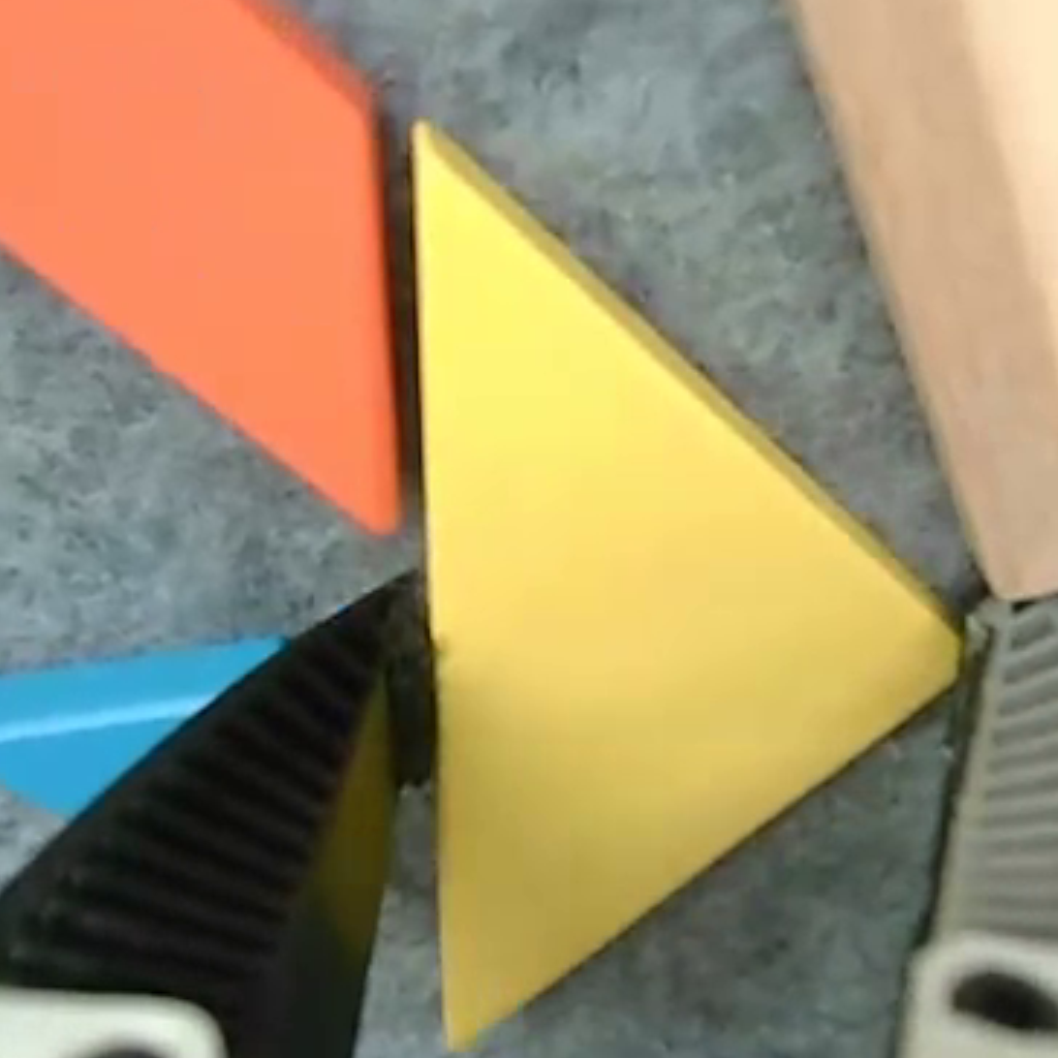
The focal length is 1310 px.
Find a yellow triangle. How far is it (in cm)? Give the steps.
Location: (611, 565)
Edge pixels: (427, 586), (906, 568)
Size in the image = sqrt((906 - 427)^2 + (586 - 568)^2) = 479 px
Actual size: about 4.1 cm
Depth = focal length * actual size / size in the image = 1310 * 4.1 / 479 = 11.2 cm
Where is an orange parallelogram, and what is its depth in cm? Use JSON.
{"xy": [91, 103], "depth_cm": 8.7}
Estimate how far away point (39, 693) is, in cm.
11.8
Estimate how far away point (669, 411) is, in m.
0.102
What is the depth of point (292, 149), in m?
0.089
